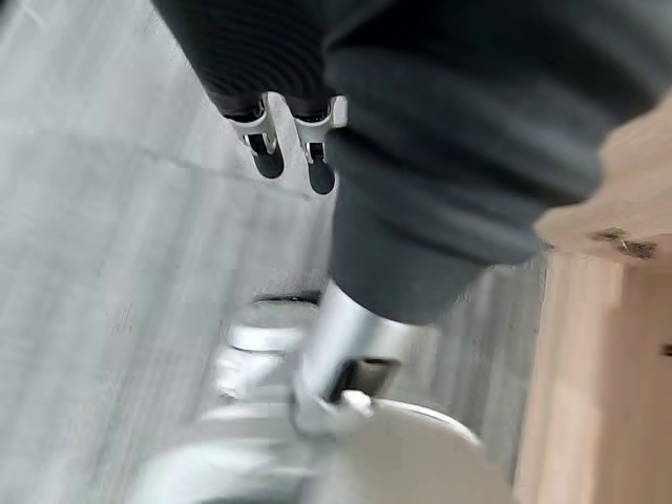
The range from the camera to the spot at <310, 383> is 0.094 m.
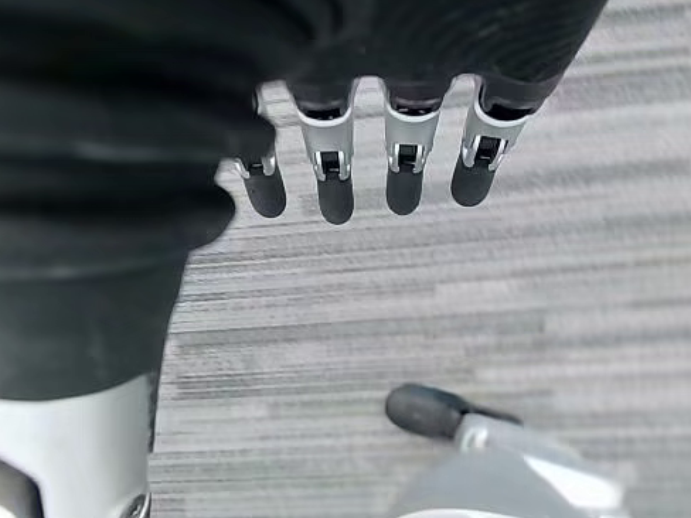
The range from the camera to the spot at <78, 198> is 0.051 m.
